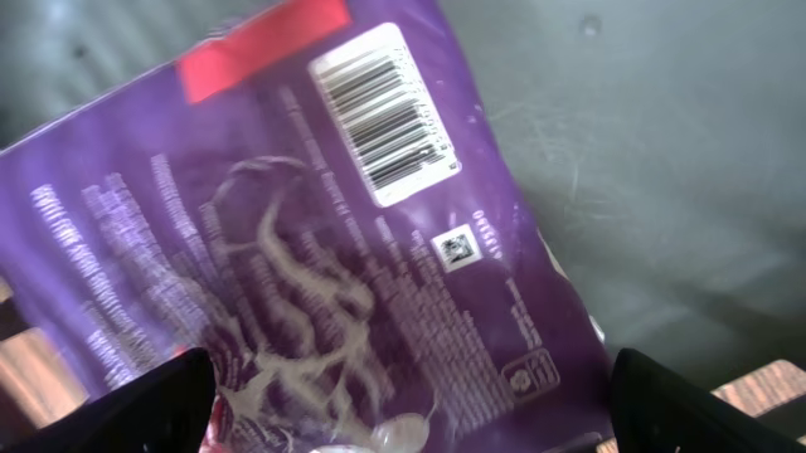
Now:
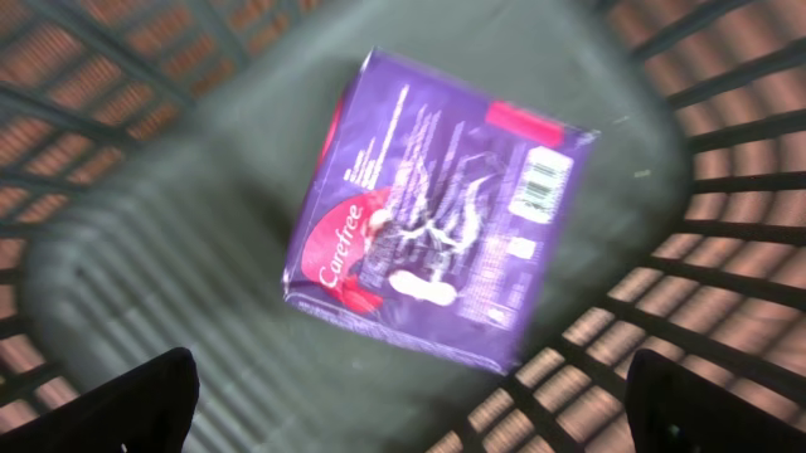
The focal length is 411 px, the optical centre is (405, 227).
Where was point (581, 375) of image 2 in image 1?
out of view
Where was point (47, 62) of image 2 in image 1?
out of view
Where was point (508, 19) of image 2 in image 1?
out of view
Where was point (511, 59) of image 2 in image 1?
out of view
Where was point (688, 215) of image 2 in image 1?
out of view
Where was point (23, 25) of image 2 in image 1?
out of view
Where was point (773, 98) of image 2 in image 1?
out of view
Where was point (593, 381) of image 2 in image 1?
out of view
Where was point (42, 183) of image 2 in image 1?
out of view
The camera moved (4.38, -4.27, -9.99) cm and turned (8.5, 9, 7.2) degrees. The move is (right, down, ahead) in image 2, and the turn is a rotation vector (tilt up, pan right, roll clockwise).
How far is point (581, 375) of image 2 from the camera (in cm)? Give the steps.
Same point in image 1: out of view, so can't triangulate
Depth ≈ 19.7 cm
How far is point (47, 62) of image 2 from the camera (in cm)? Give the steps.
Same point in image 1: out of view, so can't triangulate
Depth ≈ 14.6 cm
